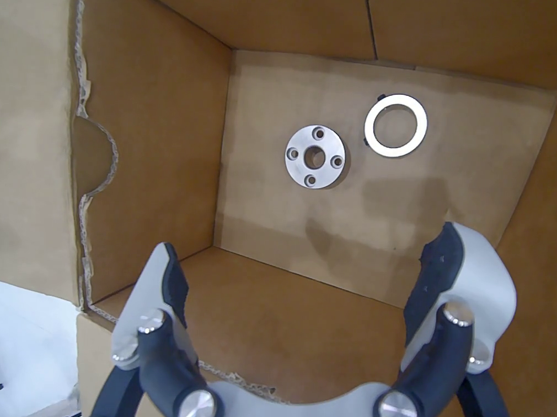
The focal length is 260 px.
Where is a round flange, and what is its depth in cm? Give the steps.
Pixel: (314, 156)
Opposite edges: (314, 125), (314, 188)
Apparent size = 188 - 125 = 63 px
Actual size: about 5.9 cm
Distance = focal length * actual size / apparent size = 260 * 5.9 / 63 = 24.3 cm
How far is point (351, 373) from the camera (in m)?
0.179
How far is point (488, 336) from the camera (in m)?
0.067
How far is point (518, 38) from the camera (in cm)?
12.6
